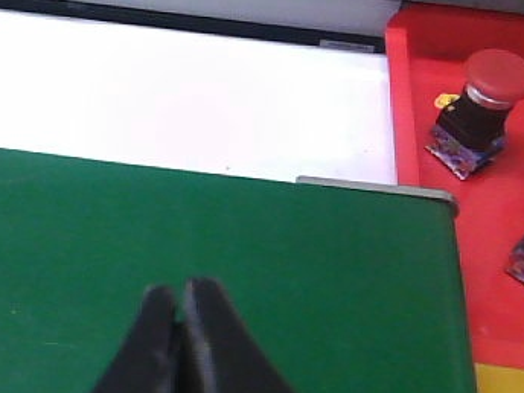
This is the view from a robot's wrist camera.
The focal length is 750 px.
[request] Would tapping the red tray seen at (424,95) from the left move it closer to the middle of the image?
[reply] no
[request] Which side of the image has the red tray seen at (424,95) in it, left or right?
[reply] right
